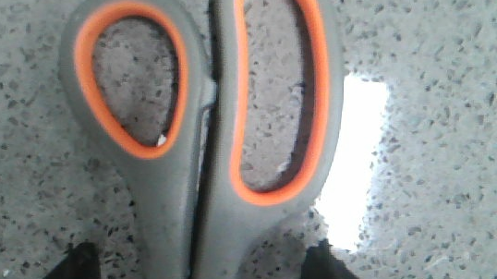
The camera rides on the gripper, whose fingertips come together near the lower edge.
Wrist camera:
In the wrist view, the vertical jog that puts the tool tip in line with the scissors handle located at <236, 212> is 12 millimetres up.
